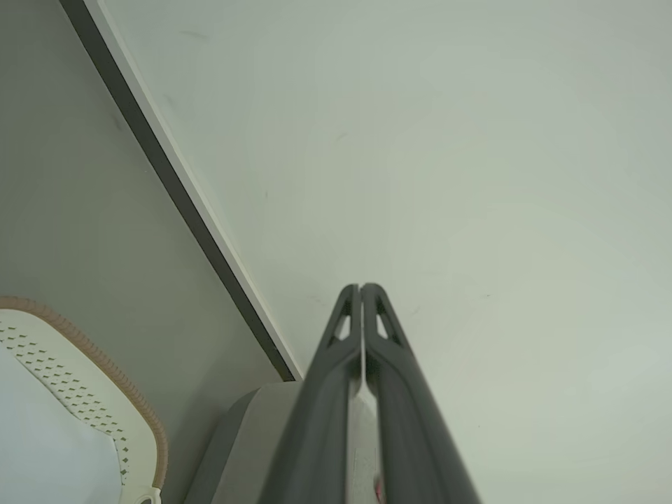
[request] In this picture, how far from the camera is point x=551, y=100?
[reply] Somewhere near 52.3 cm.
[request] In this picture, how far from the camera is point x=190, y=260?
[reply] Somewhere near 75.1 cm.
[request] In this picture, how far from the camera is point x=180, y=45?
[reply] Somewhere near 56.4 cm.
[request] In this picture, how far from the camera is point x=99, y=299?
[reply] Somewhere near 53.7 cm.
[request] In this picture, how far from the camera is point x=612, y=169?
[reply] Somewhere near 56.1 cm.
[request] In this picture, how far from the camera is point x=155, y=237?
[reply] Somewhere near 66.5 cm.
